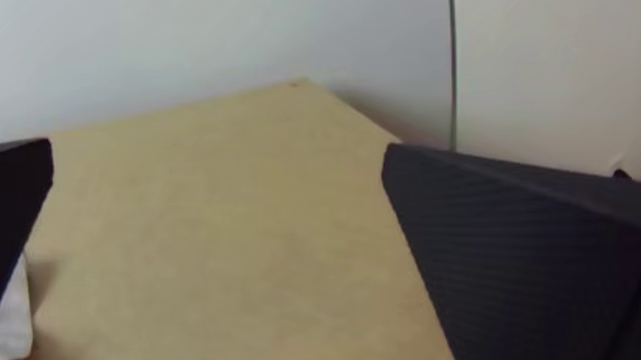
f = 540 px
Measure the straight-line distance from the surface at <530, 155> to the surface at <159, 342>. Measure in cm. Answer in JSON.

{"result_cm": 81.6}

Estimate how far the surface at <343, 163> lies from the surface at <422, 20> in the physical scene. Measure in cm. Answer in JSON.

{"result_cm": 36.8}

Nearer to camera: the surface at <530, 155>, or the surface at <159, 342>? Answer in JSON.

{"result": "surface at <159, 342>"}

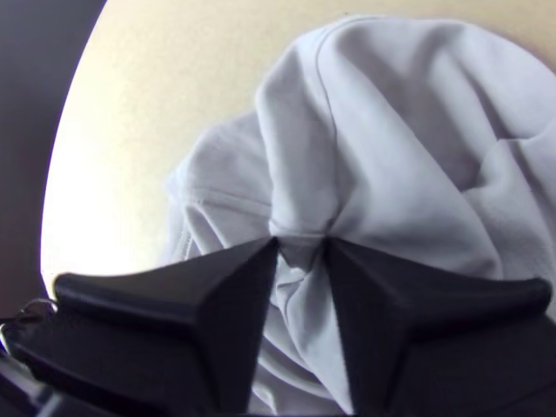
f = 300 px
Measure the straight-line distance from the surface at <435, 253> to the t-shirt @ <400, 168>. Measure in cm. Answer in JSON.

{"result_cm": 3.0}

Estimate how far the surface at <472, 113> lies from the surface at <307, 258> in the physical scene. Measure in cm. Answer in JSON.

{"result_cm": 7.7}

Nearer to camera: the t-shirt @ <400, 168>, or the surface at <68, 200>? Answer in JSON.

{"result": "t-shirt @ <400, 168>"}

